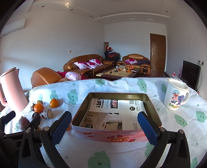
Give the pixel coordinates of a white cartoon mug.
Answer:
(176,96)

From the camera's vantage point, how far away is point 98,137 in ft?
0.48

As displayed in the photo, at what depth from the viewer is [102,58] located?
146.99 inches

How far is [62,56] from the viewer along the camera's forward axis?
7.344ft

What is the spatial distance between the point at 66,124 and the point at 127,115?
184 millimetres

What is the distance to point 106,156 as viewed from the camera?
0.12 meters

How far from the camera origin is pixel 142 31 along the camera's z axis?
2982mm

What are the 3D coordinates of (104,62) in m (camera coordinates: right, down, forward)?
(0.015, -1.223, 3.467)

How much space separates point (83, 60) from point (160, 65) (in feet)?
12.55

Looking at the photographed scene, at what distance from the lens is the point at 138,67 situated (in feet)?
7.33

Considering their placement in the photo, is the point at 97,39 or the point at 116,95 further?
the point at 97,39

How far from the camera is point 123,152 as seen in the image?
0.403 feet

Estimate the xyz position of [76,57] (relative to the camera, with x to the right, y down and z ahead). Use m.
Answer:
(-0.998, -1.114, 2.545)

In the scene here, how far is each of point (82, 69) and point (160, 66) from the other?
385.4 centimetres

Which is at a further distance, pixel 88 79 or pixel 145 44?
pixel 145 44

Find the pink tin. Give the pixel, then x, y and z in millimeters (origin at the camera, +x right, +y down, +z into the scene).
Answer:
[116,136], at (24, 92, 135)

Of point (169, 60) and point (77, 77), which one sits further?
point (169, 60)

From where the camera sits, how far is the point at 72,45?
2.45m

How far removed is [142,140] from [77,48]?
3.29 meters
